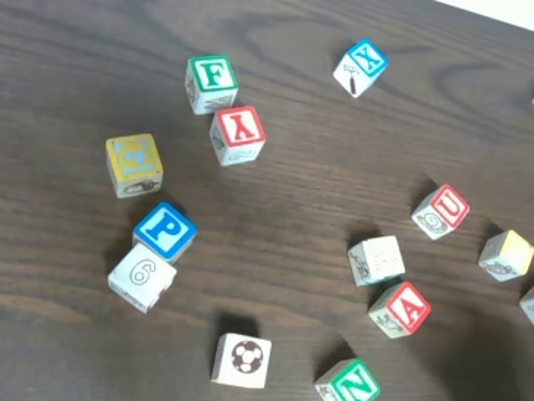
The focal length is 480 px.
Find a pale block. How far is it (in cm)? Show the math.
Pixel: (244, 351)
Edges: (216, 356), (268, 366)
Size in the image = √((268 - 216)² + (366 - 356)²) = 53 px
True size ≈ 3.4 cm
Depth = focal length × true size / size in the image = 480 × 3.4 / 53 = 30.8 cm
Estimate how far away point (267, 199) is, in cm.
37.3
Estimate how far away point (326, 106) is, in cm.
41.7
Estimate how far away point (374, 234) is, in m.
0.401
